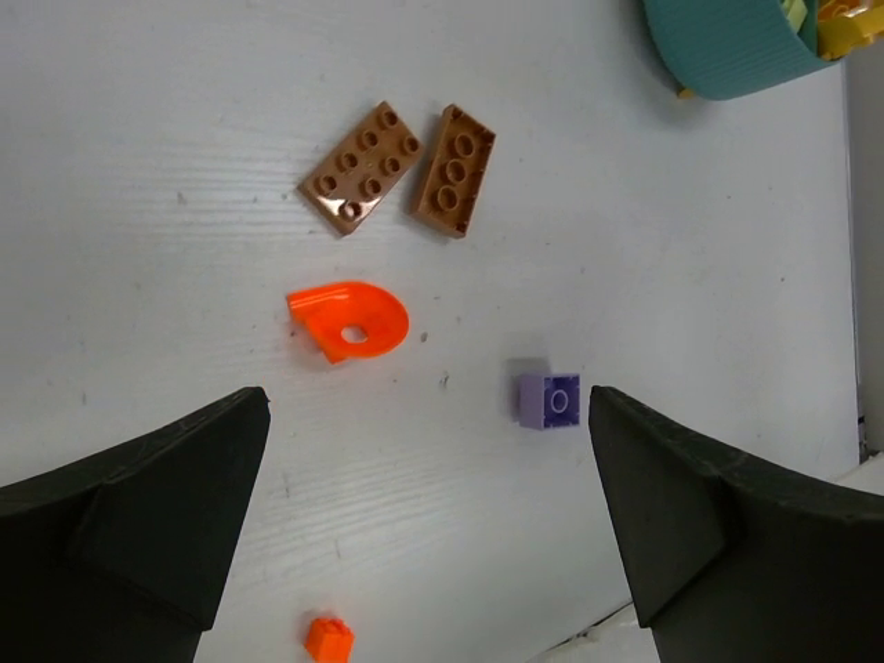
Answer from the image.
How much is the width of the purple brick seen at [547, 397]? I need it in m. About 0.036 metres.
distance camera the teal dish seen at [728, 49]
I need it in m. Looks like 0.350 metres.
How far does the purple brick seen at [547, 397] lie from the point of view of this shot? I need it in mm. Depth: 312 millimetres.
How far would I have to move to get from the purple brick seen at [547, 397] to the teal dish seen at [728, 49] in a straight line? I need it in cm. Best guess: 26.0 centimetres.
